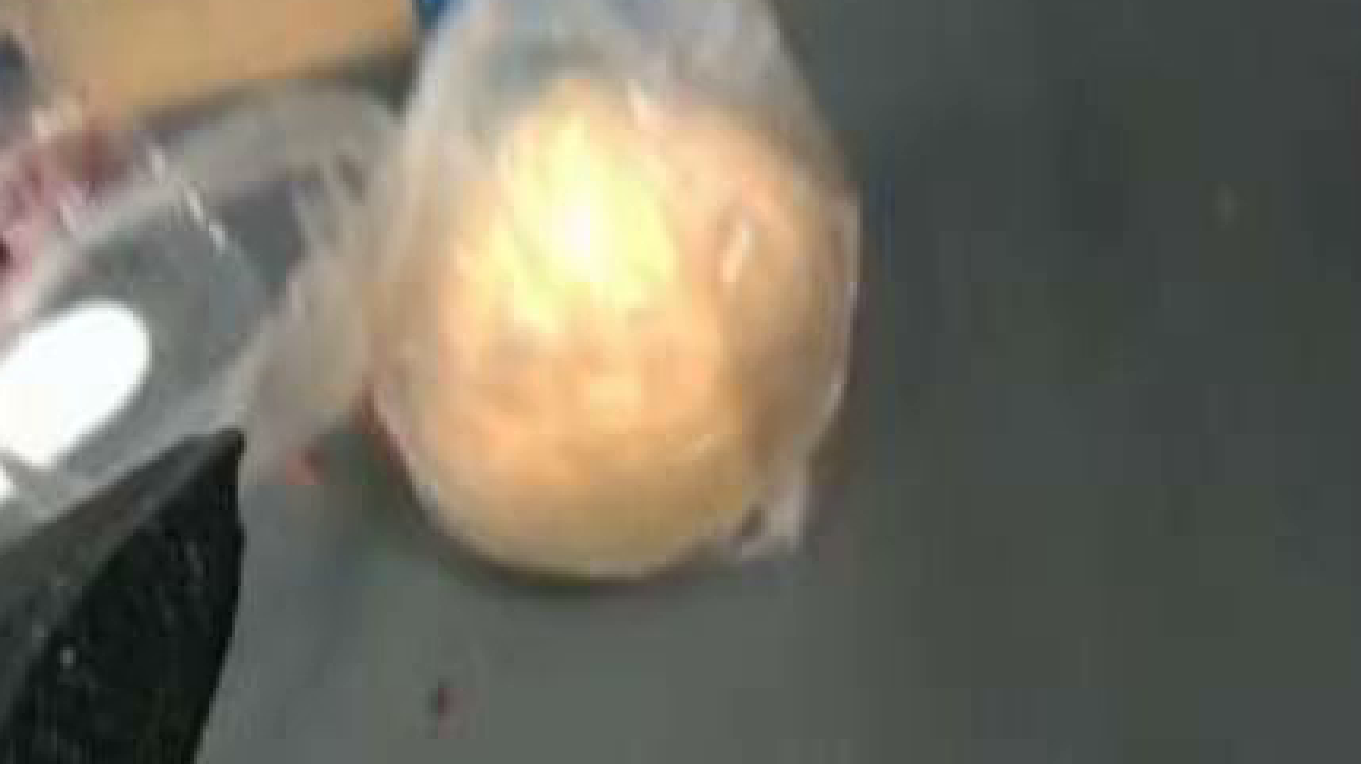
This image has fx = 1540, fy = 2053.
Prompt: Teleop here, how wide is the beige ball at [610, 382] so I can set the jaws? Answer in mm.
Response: 78 millimeters

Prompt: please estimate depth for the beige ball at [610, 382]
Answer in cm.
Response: That's 25.2 centimeters.

